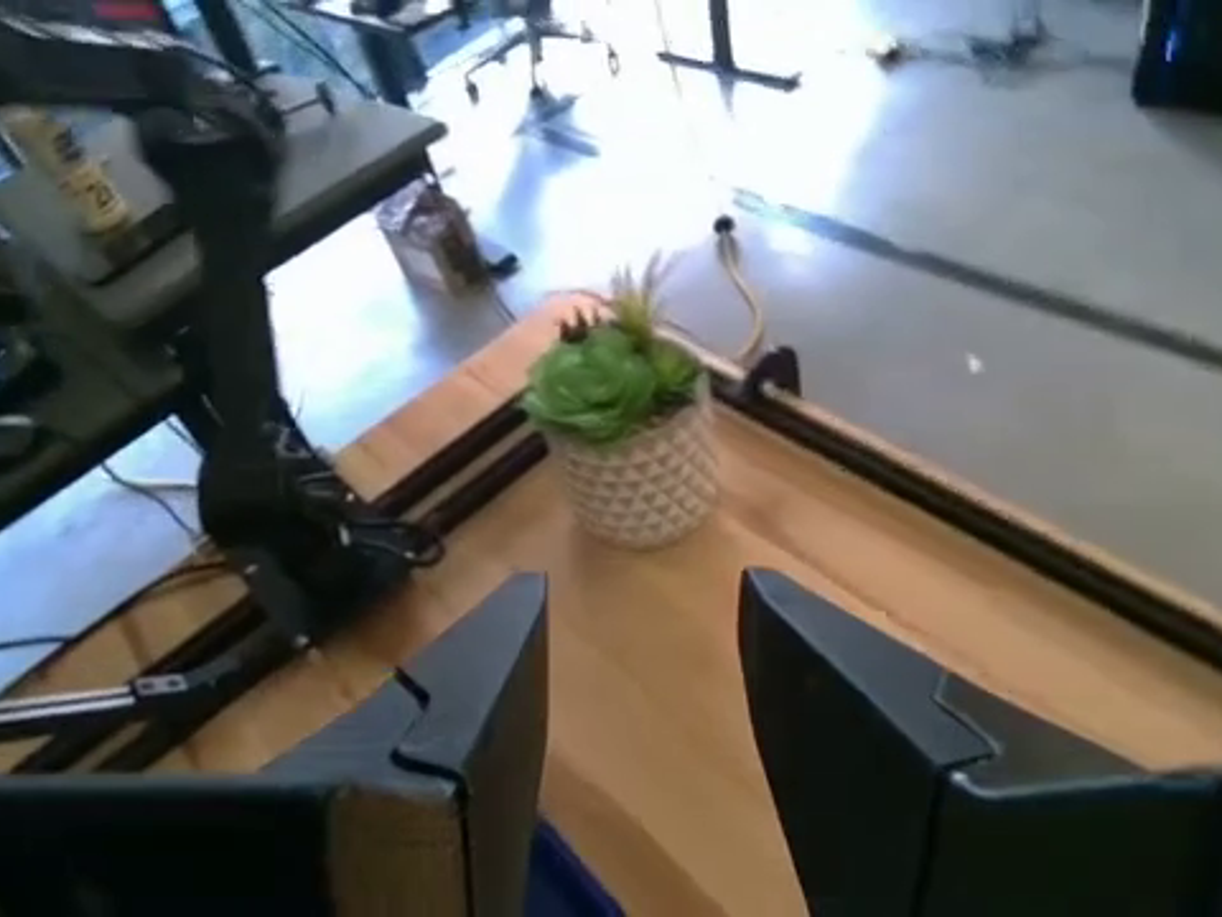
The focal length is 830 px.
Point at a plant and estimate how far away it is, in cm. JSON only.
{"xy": [614, 378], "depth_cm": 59.6}
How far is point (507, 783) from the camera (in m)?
0.07
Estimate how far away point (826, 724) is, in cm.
7.8
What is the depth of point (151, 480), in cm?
225.5
